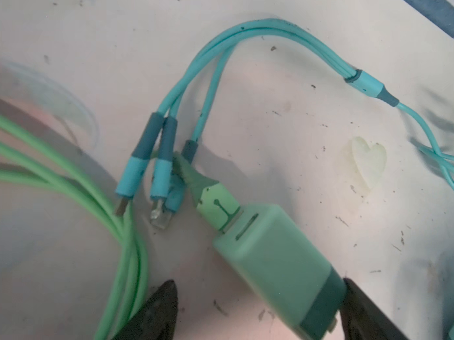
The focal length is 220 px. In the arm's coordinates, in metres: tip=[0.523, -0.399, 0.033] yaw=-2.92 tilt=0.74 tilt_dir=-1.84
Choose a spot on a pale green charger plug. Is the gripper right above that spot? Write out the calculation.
Pale green charger plug: pixel (276, 263)
Spot straight below the gripper: (253, 289)
Gap right in the image ≈ -0.001 m
Gap up in the image ≈ 0.015 m
Image right, in the arm's axes = (cos(yaw), sin(yaw)) = (cos(-2.92), sin(-2.92)) = (-0.976, -0.220)
Image up, in the arm's axes = (-sin(yaw), cos(yaw)) = (0.220, -0.976)
Move = gap right × image right + gap up × image up = -0.001 × (-0.976, -0.220) + 0.015 × (0.220, -0.976) = (0.004, -0.014) m
New position = tip + move = (0.523, -0.399) + (0.004, -0.014) = (0.527, -0.413) m
Distance to move = √(0.004² + (-0.014)²) = 0.015 m
Lined up (within 0.02 m)? 0.015 < 0.02, so yes
